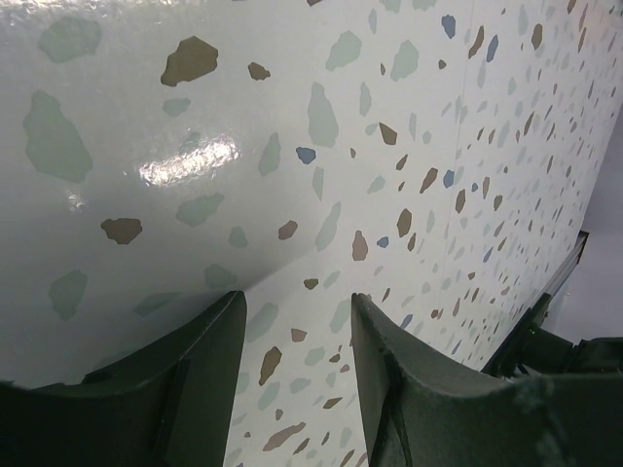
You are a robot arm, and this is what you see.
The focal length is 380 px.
What's the extra depth of the point at (586, 255) beyond the point at (211, 85) (cm)? Reply in plain English. Depth difference is 63.6 cm.
What's the extra depth of the point at (587, 241) beyond the point at (328, 379) (cm)? Reply in plain English. Depth difference is 51.2 cm.
Give the 3D distance separating the point at (328, 379) and the point at (211, 85). Give it in cm. Reply in plain English. Looks like 17.7 cm.
is the point at (433, 339) more distant from the lens than the point at (170, 349) yes
In this image, is the point at (568, 202) over 30 cm away from the camera? yes
What's the straight distance from the point at (433, 339) over to the point at (586, 255) (cm)? Reply in plain English. Roughly 60.6 cm.
